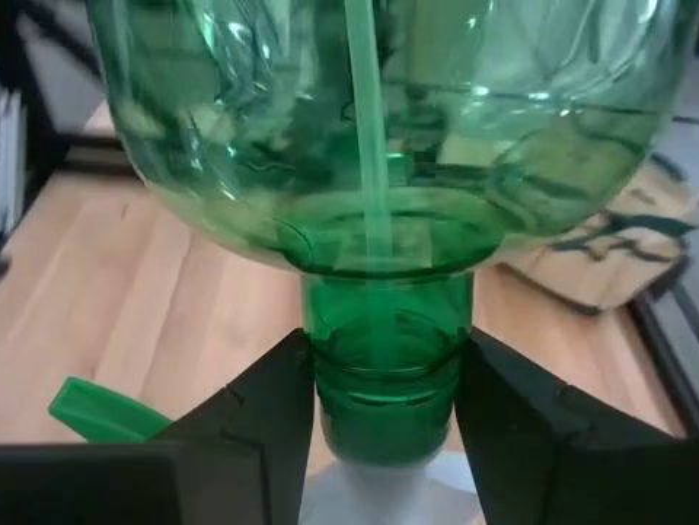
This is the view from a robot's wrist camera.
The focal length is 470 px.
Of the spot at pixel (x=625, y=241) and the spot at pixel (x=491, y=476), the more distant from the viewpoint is the spot at pixel (x=625, y=241).
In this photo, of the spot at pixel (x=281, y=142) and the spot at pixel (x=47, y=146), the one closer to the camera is the spot at pixel (x=281, y=142).
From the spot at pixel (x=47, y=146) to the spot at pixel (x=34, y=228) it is 0.11m.
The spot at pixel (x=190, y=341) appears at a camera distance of 0.46m.
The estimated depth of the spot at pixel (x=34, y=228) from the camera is 0.53m.
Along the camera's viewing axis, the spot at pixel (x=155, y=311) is 0.48m out.
